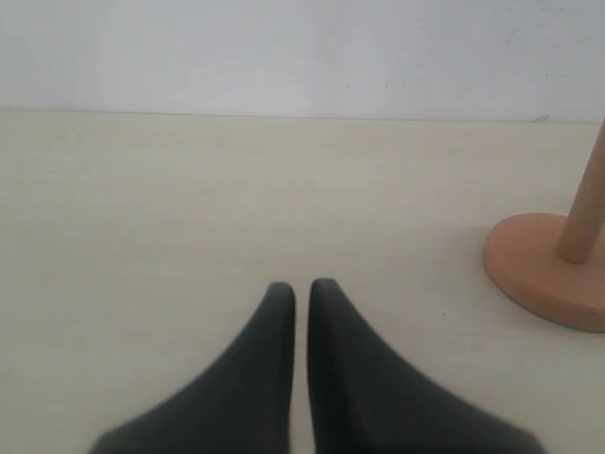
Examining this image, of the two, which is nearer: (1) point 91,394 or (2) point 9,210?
(1) point 91,394

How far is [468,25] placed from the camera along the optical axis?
594 mm

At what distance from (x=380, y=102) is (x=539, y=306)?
0.368m

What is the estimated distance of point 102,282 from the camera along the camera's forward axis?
385mm

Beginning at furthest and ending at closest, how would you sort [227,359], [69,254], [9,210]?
[9,210]
[69,254]
[227,359]

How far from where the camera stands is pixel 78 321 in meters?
0.353

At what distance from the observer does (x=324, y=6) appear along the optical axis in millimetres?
580

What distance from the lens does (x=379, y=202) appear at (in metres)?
0.493

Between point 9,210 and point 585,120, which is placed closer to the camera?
point 9,210

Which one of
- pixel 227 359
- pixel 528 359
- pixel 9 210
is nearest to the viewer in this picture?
pixel 227 359

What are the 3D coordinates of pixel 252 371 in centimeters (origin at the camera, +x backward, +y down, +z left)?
(-7.6, 2.2, 0.8)

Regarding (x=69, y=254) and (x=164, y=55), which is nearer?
(x=69, y=254)

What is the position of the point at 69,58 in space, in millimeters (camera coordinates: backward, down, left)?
(-615, -211, 291)

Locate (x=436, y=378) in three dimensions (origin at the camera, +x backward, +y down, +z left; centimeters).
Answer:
(-32.3, 9.7, -8.5)

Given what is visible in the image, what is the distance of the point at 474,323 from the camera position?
0.364 meters

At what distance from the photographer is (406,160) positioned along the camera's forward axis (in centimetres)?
56.9

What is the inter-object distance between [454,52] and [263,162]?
0.918 ft

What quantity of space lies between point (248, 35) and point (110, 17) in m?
0.164

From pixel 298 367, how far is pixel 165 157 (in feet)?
1.053

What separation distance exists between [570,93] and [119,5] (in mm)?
574

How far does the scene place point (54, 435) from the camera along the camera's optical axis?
0.931ft

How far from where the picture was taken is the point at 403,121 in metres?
0.665

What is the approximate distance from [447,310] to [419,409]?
324mm
